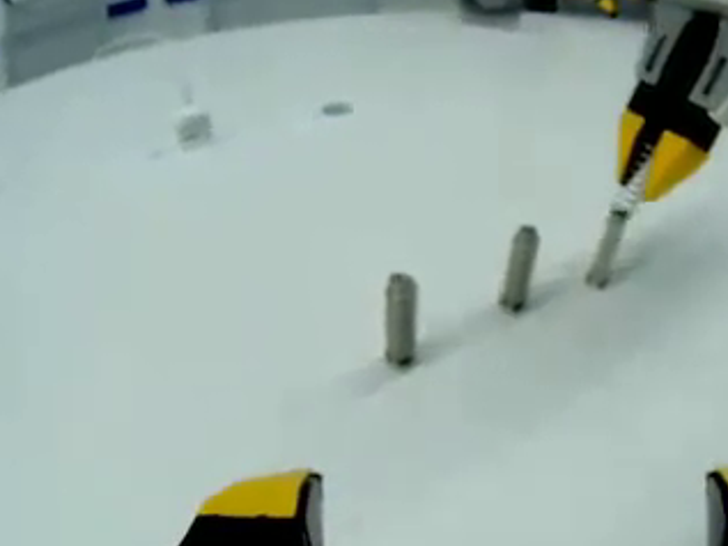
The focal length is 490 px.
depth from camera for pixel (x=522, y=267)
26.8 centimeters

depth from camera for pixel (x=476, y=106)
56.2 centimeters

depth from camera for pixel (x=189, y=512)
19.9 centimeters

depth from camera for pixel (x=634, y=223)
36.4 centimeters

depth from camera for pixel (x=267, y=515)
8.9 centimeters

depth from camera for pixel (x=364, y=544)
18.7 centimeters

